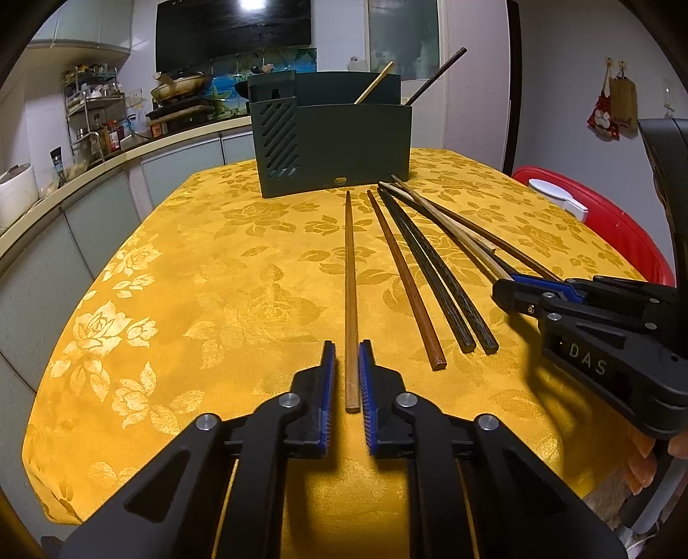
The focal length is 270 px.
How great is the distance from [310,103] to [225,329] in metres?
0.30

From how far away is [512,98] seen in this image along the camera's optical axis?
1.38m

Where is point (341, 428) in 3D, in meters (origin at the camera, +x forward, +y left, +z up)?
(0.103, 0.001, -0.061)

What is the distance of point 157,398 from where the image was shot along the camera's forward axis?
10.7 cm

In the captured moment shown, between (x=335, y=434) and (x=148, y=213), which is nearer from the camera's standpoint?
(x=335, y=434)

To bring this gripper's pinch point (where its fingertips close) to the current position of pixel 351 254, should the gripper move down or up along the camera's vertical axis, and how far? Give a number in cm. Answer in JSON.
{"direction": "up", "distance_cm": 5.9}

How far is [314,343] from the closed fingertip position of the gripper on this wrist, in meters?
0.02

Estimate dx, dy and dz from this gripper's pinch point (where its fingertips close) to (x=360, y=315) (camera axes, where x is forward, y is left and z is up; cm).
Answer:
(2.5, -1.1, 1.7)

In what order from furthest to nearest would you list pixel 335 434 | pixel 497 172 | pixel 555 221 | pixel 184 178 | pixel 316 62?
pixel 316 62 → pixel 184 178 → pixel 497 172 → pixel 555 221 → pixel 335 434

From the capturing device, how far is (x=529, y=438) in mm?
86

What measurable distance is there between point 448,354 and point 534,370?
5.4 centimetres

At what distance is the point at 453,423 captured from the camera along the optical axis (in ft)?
0.24

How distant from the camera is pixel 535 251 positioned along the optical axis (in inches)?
8.29

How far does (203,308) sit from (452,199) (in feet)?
0.99

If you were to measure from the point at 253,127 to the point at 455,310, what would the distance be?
29.0cm

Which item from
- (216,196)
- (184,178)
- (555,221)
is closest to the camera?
(555,221)

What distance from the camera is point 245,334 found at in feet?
0.48

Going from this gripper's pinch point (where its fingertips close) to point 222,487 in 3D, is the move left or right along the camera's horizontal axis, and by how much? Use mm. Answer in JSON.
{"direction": "left", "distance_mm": 33}

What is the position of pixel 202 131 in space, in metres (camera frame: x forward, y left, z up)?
(0.777, 0.534, 0.582)

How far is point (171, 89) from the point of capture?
0.73m

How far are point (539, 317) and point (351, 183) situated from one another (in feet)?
0.97

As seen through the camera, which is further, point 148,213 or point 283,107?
point 148,213

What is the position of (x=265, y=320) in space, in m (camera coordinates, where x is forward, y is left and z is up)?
(0.154, 0.046, -0.021)

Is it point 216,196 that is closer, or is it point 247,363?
point 247,363

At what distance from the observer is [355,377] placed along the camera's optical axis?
0.12 m

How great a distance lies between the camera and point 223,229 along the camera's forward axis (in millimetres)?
256
